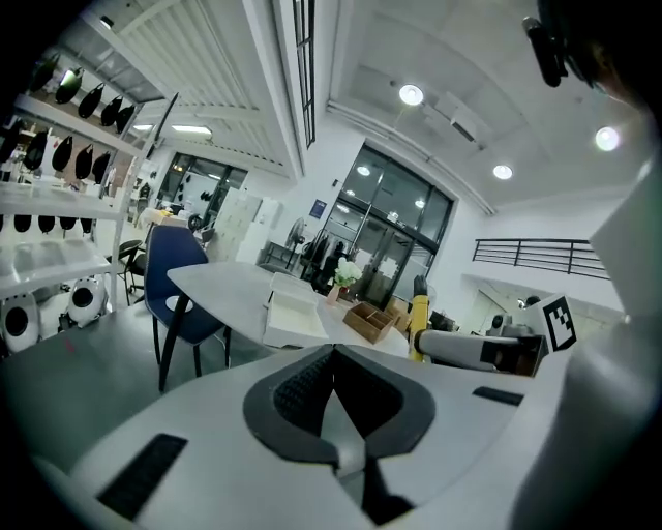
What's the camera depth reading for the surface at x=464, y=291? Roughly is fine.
Approx. 4.1 meters.
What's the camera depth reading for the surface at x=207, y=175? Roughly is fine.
Approx. 3.6 meters.
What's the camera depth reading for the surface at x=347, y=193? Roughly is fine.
Approx. 4.0 meters.
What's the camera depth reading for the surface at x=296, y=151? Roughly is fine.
Approx. 2.6 meters.
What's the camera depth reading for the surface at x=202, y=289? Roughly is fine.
Approx. 0.5 meters.
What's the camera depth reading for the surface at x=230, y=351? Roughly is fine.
Approx. 1.0 meters.
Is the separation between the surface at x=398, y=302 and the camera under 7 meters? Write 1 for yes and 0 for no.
1
